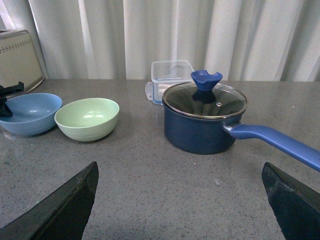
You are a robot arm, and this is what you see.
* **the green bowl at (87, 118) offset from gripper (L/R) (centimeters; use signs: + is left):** 18.7
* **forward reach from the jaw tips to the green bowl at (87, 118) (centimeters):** 35.1
